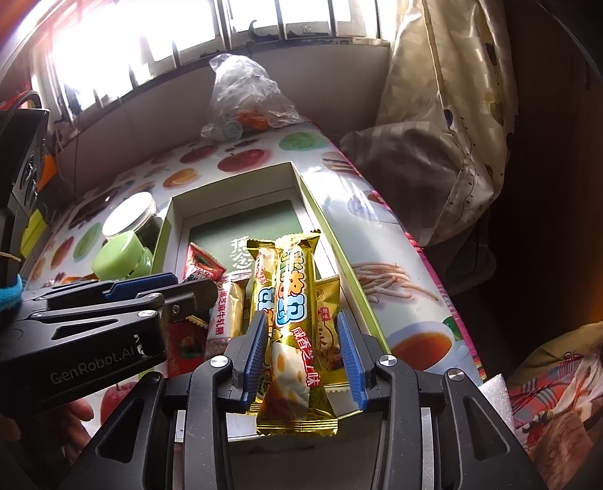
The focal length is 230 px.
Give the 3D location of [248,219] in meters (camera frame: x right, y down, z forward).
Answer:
(-0.054, -0.039, 0.238)

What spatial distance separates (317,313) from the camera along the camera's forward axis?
12.7 centimetres

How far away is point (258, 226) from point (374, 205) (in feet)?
0.398

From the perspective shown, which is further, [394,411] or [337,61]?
[337,61]

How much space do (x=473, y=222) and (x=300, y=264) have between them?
18.29 inches

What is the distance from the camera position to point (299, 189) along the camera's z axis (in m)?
0.238

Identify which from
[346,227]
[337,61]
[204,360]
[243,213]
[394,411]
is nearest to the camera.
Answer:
[394,411]

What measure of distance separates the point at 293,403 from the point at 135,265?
0.509 ft

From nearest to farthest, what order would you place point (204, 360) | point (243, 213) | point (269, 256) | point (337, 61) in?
1. point (204, 360)
2. point (269, 256)
3. point (243, 213)
4. point (337, 61)

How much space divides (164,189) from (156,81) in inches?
14.80

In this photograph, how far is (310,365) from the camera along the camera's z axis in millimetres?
94

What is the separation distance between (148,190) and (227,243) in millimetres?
277

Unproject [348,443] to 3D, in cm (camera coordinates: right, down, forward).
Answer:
(2.7, 10.6, 9.8)

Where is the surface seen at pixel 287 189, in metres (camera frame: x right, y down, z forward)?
(-0.015, -0.079, 0.265)

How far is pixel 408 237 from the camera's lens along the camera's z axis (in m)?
0.198

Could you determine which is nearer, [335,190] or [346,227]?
[346,227]

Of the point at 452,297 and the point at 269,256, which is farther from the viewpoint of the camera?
the point at 452,297

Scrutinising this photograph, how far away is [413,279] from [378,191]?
1.359 ft

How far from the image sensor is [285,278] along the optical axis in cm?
13.4

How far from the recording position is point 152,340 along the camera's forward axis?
61 millimetres

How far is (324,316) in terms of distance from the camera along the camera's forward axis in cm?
13.2

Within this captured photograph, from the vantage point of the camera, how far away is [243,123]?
0.424m

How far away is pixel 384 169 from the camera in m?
0.497
